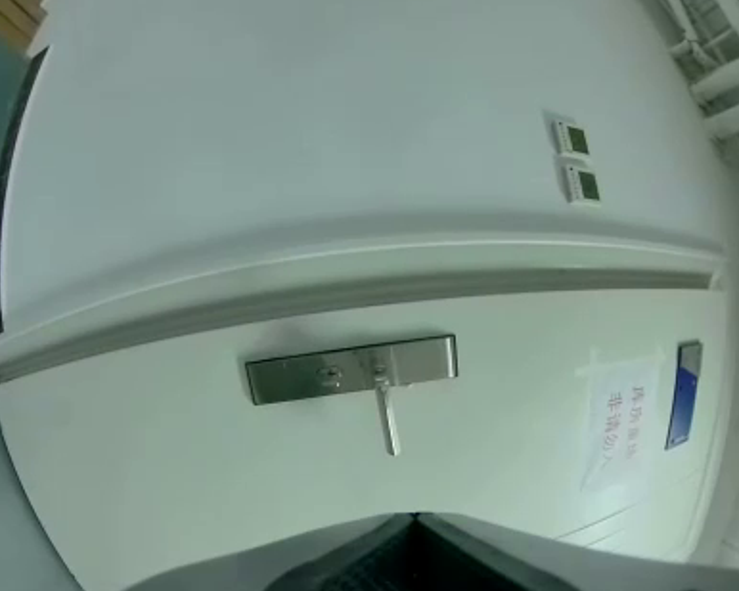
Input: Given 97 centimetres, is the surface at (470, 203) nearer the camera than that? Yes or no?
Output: yes
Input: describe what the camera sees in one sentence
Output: A sideways view of a closed white door with a metal lever handle, a paper notice and a blue sign on it, next to a pale wall with two small panels with screens.
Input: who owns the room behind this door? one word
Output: Unknown
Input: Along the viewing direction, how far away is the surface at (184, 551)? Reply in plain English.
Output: The distance between the lens and the surface at (184, 551) is 41 centimetres.
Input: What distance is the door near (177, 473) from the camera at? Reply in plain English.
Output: Relative to the camera, the door near (177, 473) sits at a depth of 44 centimetres.
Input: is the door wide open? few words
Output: No, it's closed.
